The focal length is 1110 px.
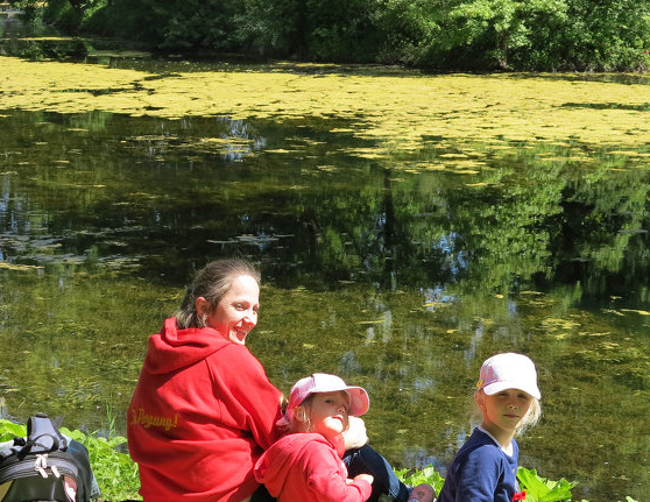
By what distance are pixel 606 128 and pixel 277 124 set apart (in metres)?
5.20

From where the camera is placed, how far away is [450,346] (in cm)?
750

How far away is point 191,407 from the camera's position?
388 cm

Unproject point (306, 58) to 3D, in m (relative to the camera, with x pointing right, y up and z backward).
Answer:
(-0.45, 4.91, -28.54)

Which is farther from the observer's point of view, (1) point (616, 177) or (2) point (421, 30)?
(2) point (421, 30)

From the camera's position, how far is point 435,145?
1580 centimetres

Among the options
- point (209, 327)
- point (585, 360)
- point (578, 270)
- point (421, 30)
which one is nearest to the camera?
point (209, 327)

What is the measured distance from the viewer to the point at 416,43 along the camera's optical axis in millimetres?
26932

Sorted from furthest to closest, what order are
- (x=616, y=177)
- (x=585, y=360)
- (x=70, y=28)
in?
(x=70, y=28) > (x=616, y=177) > (x=585, y=360)

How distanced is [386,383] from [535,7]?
19581 mm

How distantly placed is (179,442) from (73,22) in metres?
37.0

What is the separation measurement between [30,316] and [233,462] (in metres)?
4.54

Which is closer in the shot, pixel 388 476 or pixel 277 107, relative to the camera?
pixel 388 476

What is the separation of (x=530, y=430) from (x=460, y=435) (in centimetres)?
41

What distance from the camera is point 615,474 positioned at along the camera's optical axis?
5587 millimetres

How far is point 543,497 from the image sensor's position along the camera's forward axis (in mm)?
4634

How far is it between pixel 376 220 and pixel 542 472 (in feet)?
19.7

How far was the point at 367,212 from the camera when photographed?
11.8 meters

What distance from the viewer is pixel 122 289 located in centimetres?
880

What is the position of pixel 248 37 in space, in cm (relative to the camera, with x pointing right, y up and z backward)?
(-196, 552, -2905)

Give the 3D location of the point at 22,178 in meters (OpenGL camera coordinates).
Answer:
(-3.53, 0.84, -13.25)

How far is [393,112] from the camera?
62.1ft

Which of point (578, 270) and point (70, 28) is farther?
point (70, 28)
